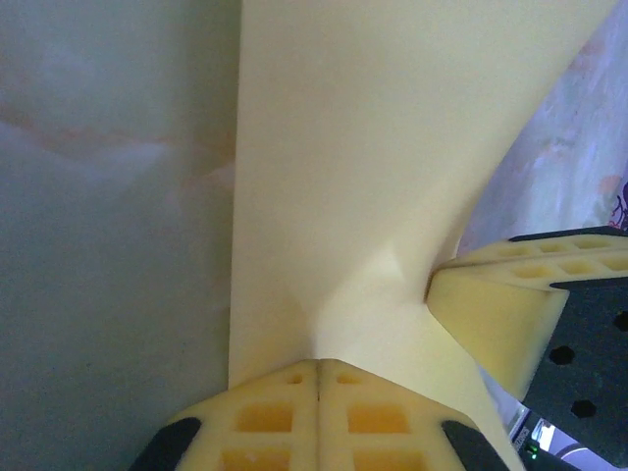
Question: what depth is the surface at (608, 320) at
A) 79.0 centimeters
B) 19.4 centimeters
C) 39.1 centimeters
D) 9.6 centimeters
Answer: D

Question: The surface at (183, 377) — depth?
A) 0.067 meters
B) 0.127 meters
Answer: A

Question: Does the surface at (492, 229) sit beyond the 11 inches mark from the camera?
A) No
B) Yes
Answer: A

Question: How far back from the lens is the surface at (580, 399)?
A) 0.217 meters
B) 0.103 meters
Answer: B

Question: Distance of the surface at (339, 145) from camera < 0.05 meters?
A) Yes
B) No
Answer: B

